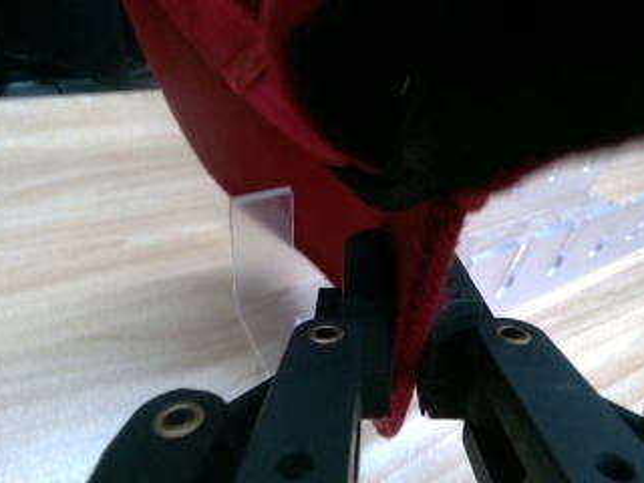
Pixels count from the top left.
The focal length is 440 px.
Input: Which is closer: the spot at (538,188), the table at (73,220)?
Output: the table at (73,220)
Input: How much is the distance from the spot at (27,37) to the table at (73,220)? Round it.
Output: about 156 centimeters
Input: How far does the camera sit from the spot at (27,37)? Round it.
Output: about 144 centimeters
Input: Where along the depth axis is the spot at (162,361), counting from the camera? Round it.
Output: about 20 centimeters
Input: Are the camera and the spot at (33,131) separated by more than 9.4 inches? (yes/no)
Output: yes
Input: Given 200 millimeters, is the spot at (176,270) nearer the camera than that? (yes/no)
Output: no
